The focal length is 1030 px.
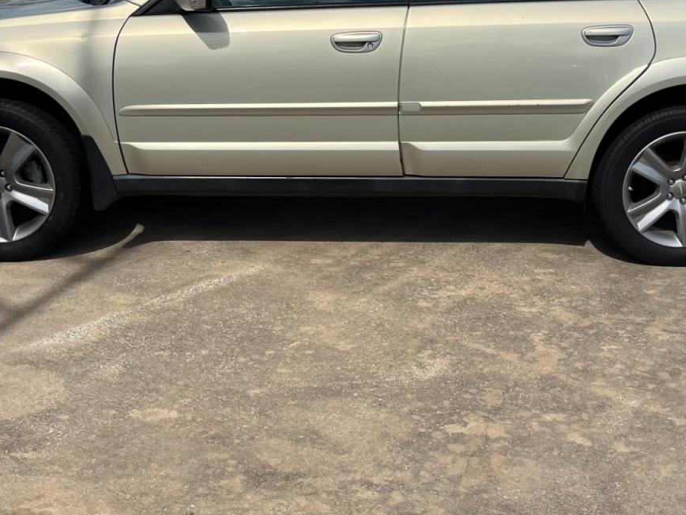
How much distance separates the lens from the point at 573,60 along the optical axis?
4.46 metres

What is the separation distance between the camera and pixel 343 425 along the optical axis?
336cm

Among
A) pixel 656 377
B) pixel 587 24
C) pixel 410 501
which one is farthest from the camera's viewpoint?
pixel 587 24

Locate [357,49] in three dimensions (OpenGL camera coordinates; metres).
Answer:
(0.06, 0.92, -4.50)

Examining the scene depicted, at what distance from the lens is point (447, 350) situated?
389cm

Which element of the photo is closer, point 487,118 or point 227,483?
point 227,483

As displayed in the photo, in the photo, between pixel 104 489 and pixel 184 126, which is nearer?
pixel 104 489

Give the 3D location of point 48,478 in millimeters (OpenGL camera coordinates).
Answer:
(-859, -639, -3090)

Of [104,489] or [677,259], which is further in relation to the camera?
[677,259]

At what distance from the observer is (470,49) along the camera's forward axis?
4.47 meters

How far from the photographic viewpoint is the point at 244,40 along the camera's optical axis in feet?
14.8

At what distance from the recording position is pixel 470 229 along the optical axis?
5315 mm

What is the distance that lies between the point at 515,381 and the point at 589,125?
1.44 meters

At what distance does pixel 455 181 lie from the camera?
469cm

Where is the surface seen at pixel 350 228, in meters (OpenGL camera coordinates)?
(0.04, 0.15, -5.34)

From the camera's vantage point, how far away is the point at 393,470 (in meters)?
3.11

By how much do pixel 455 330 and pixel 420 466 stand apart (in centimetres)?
102

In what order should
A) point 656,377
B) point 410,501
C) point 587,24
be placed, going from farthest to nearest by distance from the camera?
point 587,24, point 656,377, point 410,501

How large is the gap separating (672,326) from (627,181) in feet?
2.64

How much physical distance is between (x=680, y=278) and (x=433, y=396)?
1673mm

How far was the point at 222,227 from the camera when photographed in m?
5.36

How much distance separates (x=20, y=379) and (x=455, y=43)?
89.0 inches

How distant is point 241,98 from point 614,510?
2.50 m
